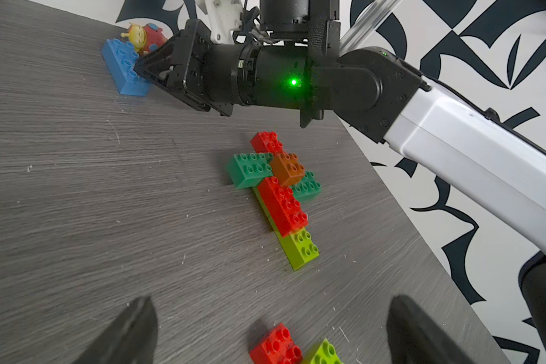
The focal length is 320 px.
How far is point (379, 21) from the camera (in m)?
0.785
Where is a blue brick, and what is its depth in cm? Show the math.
Position in the image: (119, 52)
Opposite edges: (112, 39), (138, 95)
Span in pixels = √((138 - 112)² + (95 - 39)²) = 62 px
Actual span ≈ 7.2 cm
Depth = focal length · actual span / span in pixels = 320 · 7.2 / 62 = 37.2 cm
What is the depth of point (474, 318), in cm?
60.7
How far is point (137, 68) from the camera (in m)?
0.368
